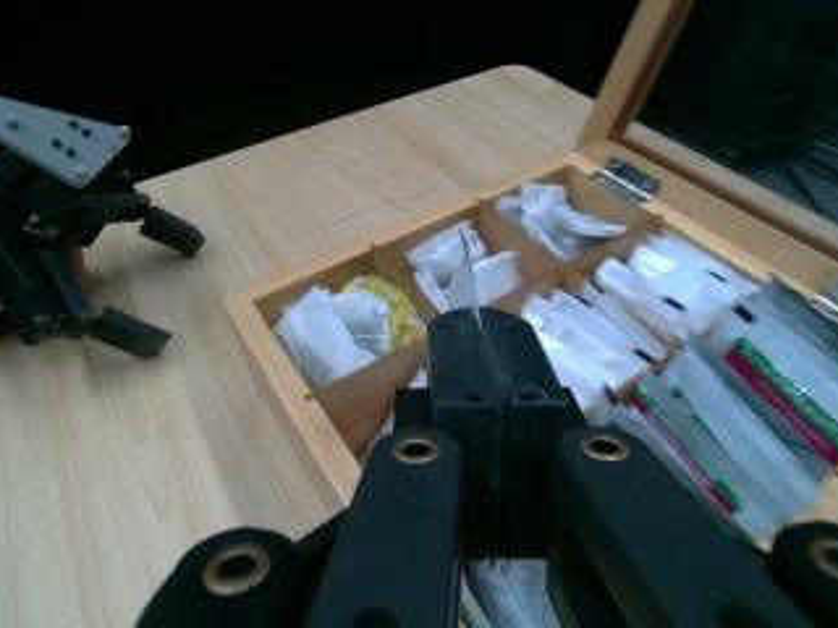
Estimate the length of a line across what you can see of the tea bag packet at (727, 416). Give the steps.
Actual size ≈ 6.9 cm
Edge pixels: (676, 356), (806, 509)
Apparent size = √((806 − 676)² + (509 − 356)²) = 201 px
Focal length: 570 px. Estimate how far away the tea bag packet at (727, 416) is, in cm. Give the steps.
Depth = focal length × actual size ÷ apparent size = 570 × 6.9 ÷ 201 = 19.6 cm
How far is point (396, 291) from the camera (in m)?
0.277
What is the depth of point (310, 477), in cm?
28.6
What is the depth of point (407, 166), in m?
0.485
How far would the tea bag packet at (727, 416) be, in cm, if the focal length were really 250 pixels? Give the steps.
Depth = focal length × actual size ÷ apparent size = 250 × 6.9 ÷ 201 = 8.6 cm
